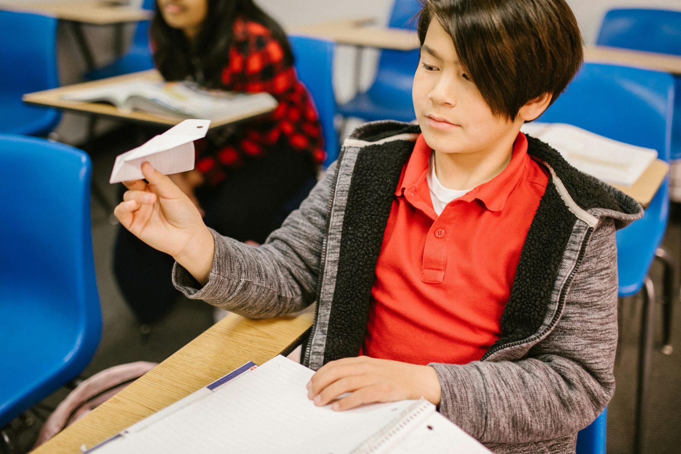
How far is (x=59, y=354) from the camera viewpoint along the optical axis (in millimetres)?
1148

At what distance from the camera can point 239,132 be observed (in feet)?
6.34

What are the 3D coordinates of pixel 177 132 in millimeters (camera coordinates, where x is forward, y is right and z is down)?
(637, -183, -106)

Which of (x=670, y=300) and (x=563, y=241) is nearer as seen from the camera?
(x=563, y=241)

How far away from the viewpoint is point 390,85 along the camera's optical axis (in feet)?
9.86

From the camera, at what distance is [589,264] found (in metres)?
0.77

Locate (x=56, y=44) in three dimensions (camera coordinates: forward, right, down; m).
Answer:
(3.32, -1.65, -1.07)

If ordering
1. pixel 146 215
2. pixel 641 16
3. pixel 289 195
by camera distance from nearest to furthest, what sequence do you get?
1. pixel 146 215
2. pixel 289 195
3. pixel 641 16

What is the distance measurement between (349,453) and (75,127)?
3.62m

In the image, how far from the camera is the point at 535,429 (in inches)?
27.8

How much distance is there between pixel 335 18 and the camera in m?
3.63

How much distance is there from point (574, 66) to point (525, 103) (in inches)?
3.8

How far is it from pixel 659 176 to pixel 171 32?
1652 millimetres

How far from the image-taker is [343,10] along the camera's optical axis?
359cm

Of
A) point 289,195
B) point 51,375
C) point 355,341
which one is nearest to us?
point 355,341

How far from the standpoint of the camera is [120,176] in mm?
596

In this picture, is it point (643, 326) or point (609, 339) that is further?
point (643, 326)

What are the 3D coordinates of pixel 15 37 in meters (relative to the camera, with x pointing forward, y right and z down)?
(2.64, -1.50, -0.88)

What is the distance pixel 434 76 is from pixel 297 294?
0.40 meters

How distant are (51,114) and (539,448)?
251cm

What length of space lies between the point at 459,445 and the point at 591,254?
1.14 feet

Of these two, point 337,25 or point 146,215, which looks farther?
point 337,25

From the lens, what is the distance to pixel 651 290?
4.78ft
